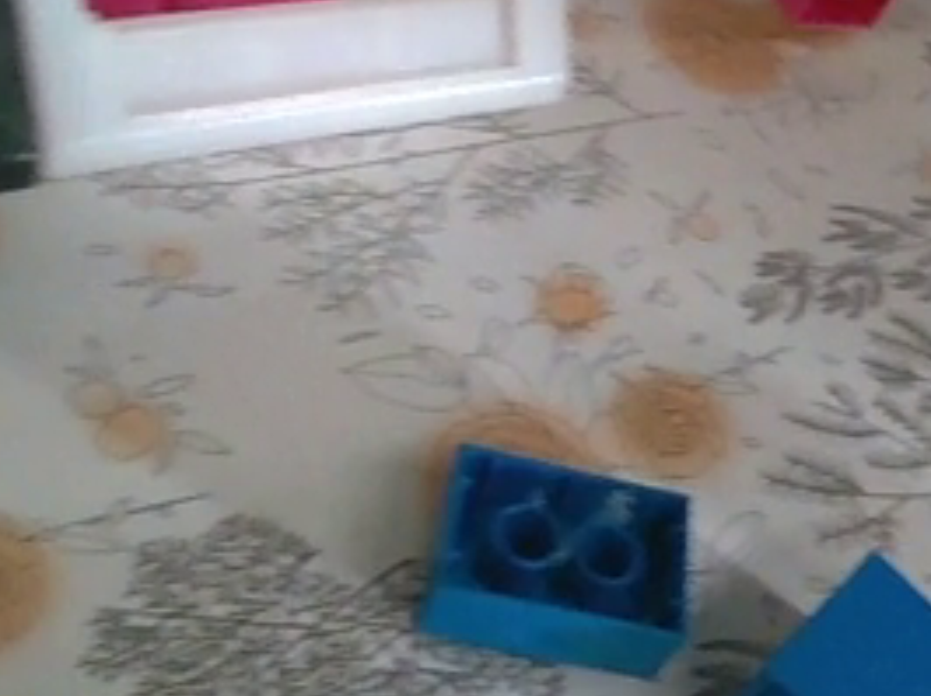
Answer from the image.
Tell me if the blue brick near (561, 568) would slide into a 3 cm opening without touching the sides. (Y/N)
Answer: N
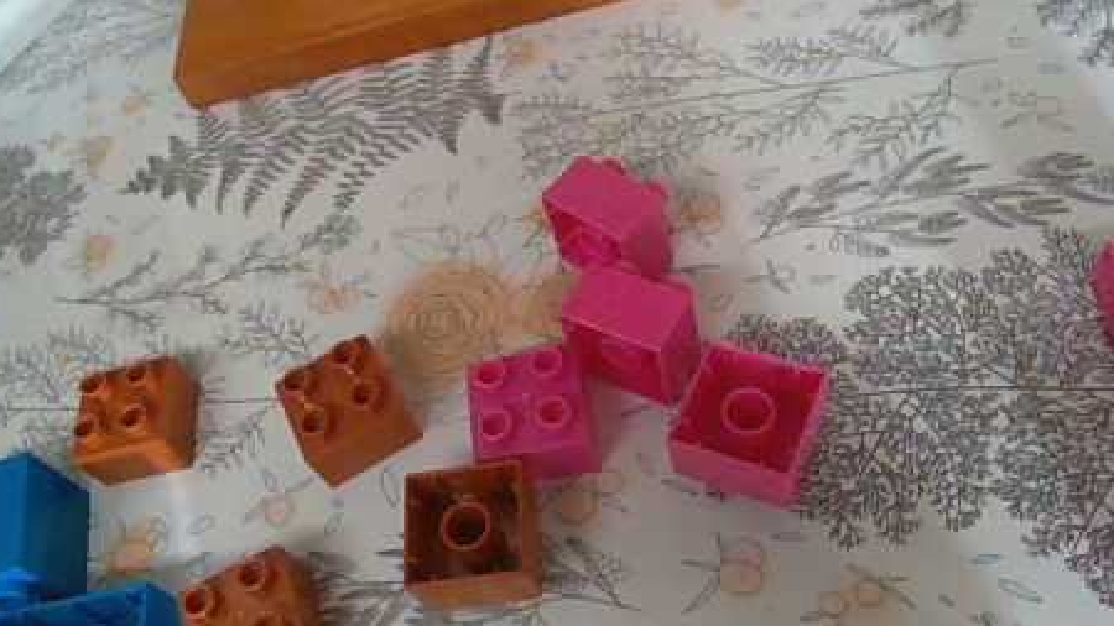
Tell me if the brown-orange lego near (139, 409) would slide into a 7.5 cm opening without touching the sides. (Y/N)
Answer: Y
